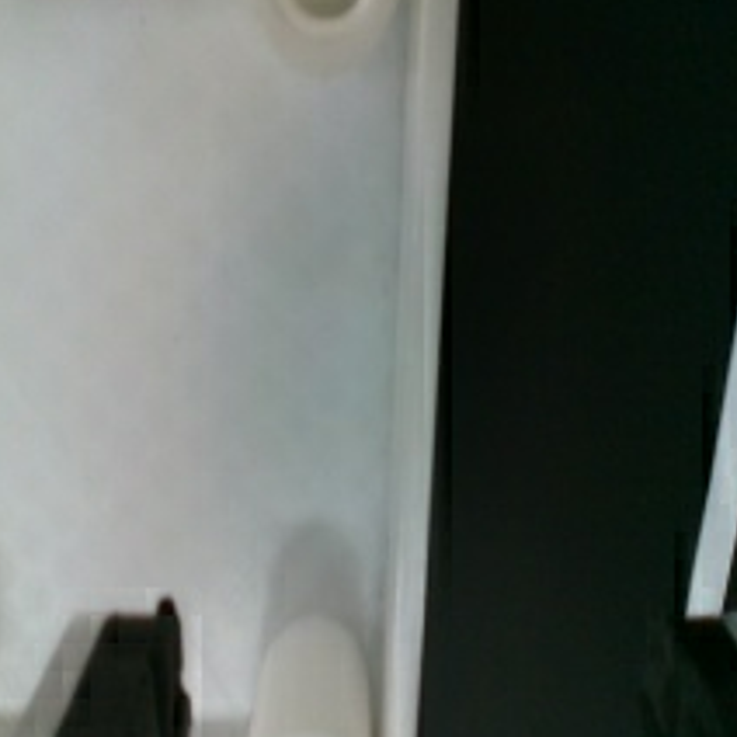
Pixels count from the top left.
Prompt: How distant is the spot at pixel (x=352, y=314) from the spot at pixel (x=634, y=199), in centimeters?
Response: Roughly 7 cm

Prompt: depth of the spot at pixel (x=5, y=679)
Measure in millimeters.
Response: Roughly 153 mm

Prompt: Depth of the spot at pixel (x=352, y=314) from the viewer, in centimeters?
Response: Roughly 14 cm

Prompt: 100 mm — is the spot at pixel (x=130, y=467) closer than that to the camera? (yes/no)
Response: No

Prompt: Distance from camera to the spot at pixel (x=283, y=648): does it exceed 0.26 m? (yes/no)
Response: No

